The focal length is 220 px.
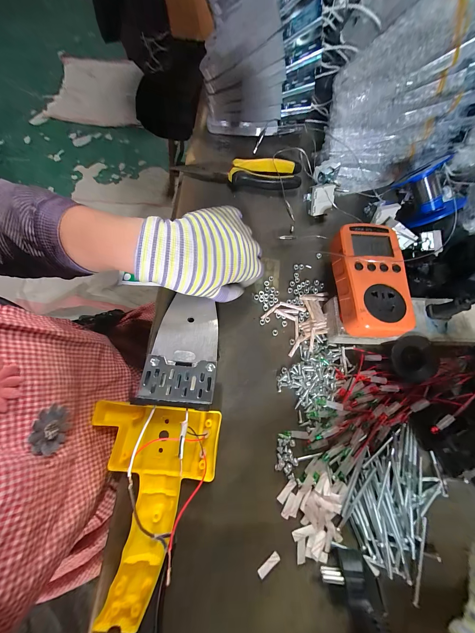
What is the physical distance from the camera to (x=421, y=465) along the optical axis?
234mm

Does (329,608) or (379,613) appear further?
(329,608)

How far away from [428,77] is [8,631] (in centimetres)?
57.8

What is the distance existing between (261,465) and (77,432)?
7.29 inches

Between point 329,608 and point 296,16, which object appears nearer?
point 329,608

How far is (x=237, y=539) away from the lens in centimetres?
21.6

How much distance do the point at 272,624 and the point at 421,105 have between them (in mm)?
571

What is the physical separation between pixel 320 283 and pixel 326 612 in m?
0.332

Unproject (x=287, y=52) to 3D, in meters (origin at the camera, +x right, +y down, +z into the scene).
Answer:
(0.064, -0.331, 0.268)

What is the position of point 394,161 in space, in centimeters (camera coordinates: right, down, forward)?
(23.1, -22.7, 31.4)

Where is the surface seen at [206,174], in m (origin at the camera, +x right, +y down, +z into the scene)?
(-0.046, -0.217, 0.328)

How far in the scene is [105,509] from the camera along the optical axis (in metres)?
0.273

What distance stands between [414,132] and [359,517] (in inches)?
18.29

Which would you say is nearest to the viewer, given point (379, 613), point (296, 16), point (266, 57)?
point (379, 613)

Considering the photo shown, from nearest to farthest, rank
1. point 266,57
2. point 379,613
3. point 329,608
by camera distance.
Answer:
1. point 379,613
2. point 329,608
3. point 266,57

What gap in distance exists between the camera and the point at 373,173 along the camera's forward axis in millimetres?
326

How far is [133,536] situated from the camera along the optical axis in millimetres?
189

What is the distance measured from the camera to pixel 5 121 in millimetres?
1245

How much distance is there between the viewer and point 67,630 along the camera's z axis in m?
0.724

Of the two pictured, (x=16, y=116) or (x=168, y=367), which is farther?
(x=16, y=116)

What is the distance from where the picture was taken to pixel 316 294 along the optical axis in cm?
28.7

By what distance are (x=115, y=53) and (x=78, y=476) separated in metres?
2.073

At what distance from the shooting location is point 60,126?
50.69 inches
